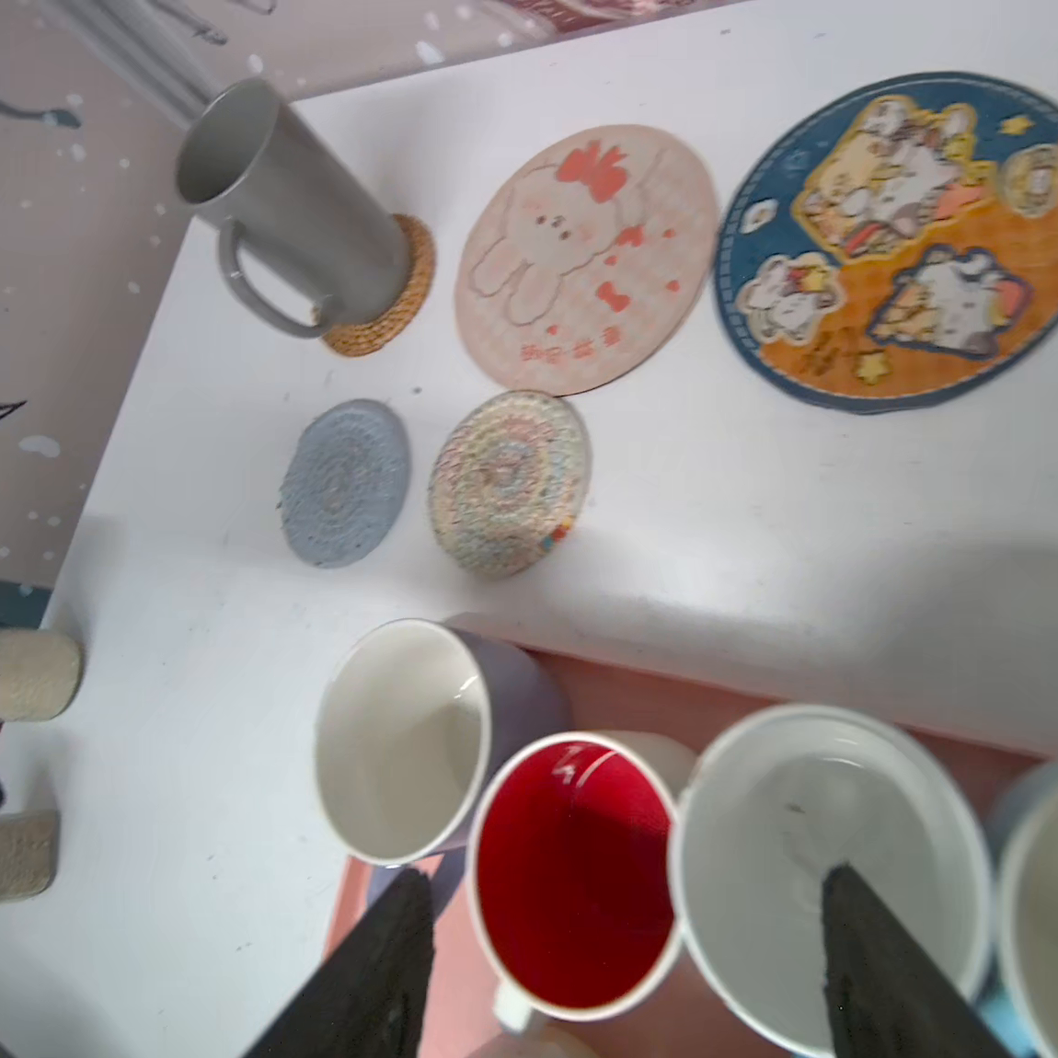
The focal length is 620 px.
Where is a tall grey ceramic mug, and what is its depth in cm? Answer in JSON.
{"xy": [263, 181], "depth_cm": 33.7}
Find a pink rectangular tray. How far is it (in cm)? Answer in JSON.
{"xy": [680, 1048], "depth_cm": 25.9}
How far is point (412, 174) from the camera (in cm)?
47.0
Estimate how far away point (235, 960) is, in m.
0.355
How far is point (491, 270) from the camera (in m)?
0.413
